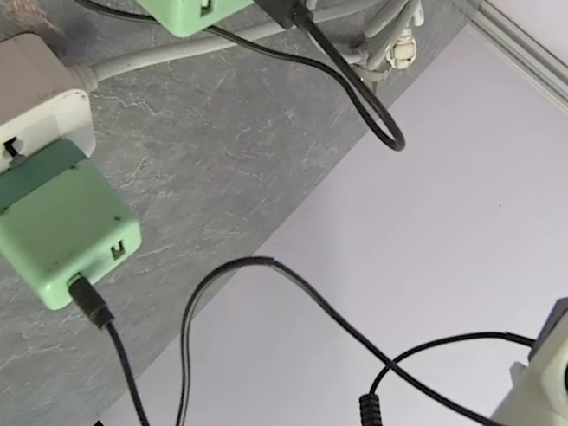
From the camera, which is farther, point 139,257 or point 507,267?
point 507,267

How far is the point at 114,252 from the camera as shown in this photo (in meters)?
0.239

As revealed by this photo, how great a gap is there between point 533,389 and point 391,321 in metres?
0.597

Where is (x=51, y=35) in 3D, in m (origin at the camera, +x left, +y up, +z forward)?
(0.091, 0.068, 0.241)

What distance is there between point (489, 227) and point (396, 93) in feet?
0.698

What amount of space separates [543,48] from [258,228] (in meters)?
0.458

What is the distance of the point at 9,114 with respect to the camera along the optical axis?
21.5cm

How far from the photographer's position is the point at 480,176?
777 millimetres

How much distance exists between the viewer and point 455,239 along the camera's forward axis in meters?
0.770

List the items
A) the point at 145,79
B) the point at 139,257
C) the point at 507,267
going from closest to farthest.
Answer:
the point at 145,79, the point at 139,257, the point at 507,267

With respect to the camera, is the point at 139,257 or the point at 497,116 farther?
the point at 497,116

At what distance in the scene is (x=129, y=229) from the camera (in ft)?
0.755

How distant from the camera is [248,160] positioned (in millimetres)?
501

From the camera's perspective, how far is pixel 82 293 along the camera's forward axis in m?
0.224

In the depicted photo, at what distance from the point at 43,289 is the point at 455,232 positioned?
0.636 metres

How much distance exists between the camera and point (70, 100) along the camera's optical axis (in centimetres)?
22.8

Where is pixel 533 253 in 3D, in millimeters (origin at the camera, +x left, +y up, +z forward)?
(-336, -49, 753)
